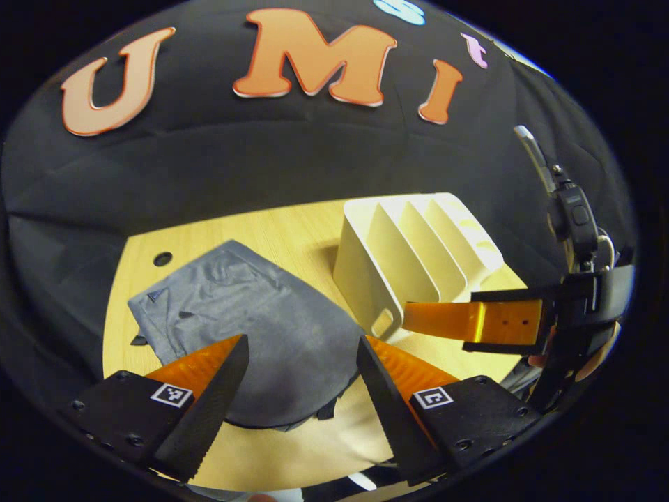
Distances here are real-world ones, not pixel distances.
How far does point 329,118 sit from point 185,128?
13.6 inches
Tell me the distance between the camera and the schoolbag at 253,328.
13.7 inches
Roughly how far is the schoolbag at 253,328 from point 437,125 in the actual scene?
34.0 inches
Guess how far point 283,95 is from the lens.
14.3 inches
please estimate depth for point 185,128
12.9 inches
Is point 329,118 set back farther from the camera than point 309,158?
nope
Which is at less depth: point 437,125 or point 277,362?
point 277,362
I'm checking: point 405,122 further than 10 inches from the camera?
yep
